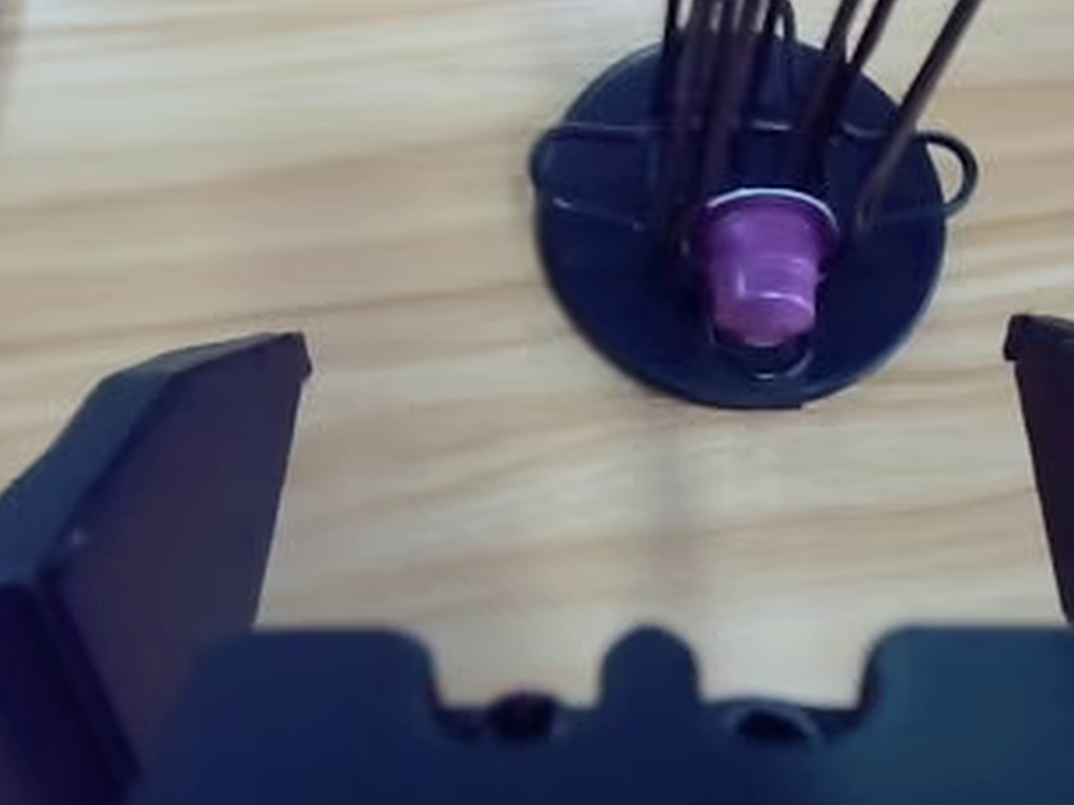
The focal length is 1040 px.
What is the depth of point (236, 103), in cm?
28.4
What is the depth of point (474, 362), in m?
0.27
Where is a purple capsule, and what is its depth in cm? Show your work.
Location: (746, 264)
Opposite edges: (767, 190), (767, 348)
Apparent span = 348 - 190 = 158 px
Real span ~ 3.6 cm
Depth = focal length * real span / apparent span = 1040 * 3.6 / 158 = 23.7 cm
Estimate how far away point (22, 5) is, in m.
0.29
